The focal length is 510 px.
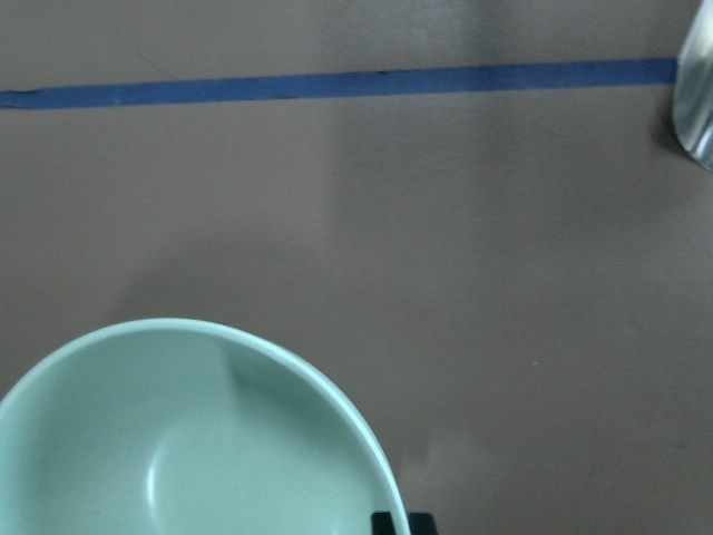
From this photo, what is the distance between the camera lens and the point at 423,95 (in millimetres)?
206

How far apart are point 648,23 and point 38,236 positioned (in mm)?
267

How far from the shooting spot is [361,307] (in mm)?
205

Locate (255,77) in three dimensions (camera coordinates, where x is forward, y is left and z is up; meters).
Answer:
(0.217, 0.043, 0.079)

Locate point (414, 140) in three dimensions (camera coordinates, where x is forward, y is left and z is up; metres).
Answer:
(0.206, -0.023, 0.050)

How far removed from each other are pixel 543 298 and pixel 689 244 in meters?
0.055

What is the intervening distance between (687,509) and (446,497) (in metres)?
0.086

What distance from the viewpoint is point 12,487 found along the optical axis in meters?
0.170

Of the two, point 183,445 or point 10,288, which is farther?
point 10,288

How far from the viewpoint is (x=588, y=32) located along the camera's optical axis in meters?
0.198

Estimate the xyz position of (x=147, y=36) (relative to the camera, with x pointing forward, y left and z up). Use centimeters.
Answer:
(22.6, 9.2, 10.1)

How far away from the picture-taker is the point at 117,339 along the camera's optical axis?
17.4 centimetres

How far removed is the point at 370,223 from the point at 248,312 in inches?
2.44

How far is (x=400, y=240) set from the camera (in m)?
0.205

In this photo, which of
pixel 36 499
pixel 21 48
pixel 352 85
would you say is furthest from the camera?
pixel 21 48

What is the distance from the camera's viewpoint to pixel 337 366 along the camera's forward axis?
20.5cm

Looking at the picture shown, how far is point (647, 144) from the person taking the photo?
193 mm

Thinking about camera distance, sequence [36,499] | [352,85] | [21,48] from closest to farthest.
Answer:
[36,499]
[352,85]
[21,48]

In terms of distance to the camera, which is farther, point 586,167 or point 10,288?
point 10,288

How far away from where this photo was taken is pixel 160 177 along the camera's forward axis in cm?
22.1

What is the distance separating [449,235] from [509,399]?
0.066 m

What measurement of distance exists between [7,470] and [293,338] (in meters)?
0.106

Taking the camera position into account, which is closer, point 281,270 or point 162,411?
point 162,411
